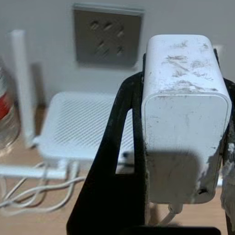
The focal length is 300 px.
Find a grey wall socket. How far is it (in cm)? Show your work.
Pixel: (106, 35)
Edge pixels: (74, 34), (140, 40)
Size in pixels = sqrt((140 - 74)^2 + (40 - 34)^2) = 66 px
Actual size ≈ 8.9 cm
Distance from the camera = focal length * actual size / size in pixels = 300 * 8.9 / 66 = 40.5 cm
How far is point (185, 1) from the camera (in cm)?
40.0
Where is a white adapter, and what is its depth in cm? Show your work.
Pixel: (183, 112)
Edge pixels: (141, 119), (230, 119)
Size in pixels = 230 - 141 = 89 px
Actual size ≈ 2.9 cm
Distance from the camera = focal length * actual size / size in pixels = 300 * 2.9 / 89 = 9.8 cm
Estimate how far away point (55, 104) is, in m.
0.473
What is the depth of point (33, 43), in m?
0.419
